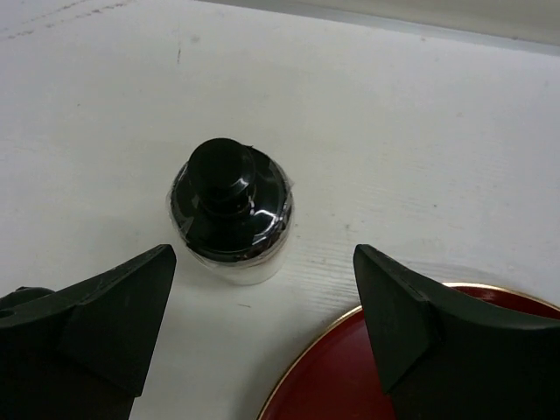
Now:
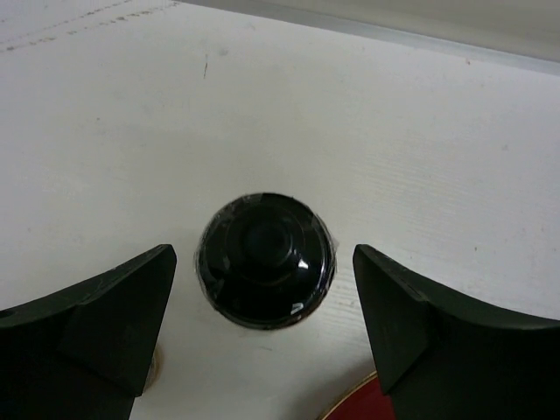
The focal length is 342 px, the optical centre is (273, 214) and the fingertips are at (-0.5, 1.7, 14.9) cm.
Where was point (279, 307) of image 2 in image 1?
[242, 239]
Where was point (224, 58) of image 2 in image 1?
[196, 44]
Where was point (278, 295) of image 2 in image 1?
[241, 227]
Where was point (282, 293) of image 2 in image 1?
[244, 226]
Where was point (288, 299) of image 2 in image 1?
[250, 231]
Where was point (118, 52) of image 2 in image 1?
[95, 43]
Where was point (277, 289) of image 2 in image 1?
[240, 223]
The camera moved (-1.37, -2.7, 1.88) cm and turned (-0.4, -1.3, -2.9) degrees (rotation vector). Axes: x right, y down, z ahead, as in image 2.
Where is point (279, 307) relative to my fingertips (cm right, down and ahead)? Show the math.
Match in image 1: (242, 239)
Lens distortion: small
Corrected for the turn = (242, 239) rotated by (0.4, 1.3, 2.9) degrees = (249, 235)
Parallax in y = 235 - 307 = -72 px
Pixels from centre = 235 - 214 = 21 px
Depth = (focal length * move down - pixels from centre * move ahead) / parallax = (342 * (-2.7) - 21 * 1.88) / (-72) = (-923.4 - 39.48) / (-72) = -962.88 / (-72) = 13.4 cm
Right of the camera = (x - centre x) * depth / focal length = (279 - 273) * 13.4 / 342 = 0.2 cm
Down from the camera = (y - centre y) * depth / focal length = (307 - 214) * 13.4 / 342 = 3.6 cm
From the fingertips = (right, down, depth) - fingertips = (0.2, 3.6, 13.4) - (-0.5, 1.7, 14.9) = (0.7, 1.9, -1.5) cm
Between the fingers? maybe
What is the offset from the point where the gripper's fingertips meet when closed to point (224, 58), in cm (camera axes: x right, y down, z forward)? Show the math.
Match in image 1: (196, 44)
Lens distortion: small
Corrected for the turn = (196, 44) rotated by (0.4, 1.3, 2.9) degrees = (213, 38)
Parallax in y = 38 - 58 = -20 px
Pixels from centre = 38 - 214 = -176 px
Depth = (focal length * move down - pixels from centre * move ahead) / parallax = (342 * (-2.7) - (-176) * 1.88) / (-20) = (-923.4 - (-330.88)) / (-20) = -592.52 / (-20) = 29.6 cm
Right of the camera ≈ -4.3 cm
Down from the camera ≈ -13.7 cm
From the fingertips = (right, down, depth) - fingertips = (-4.3, -13.7, 29.6) - (-0.5, 1.7, 14.9) = (-3.8, -15.4, 14.7) cm
Between the fingers? no
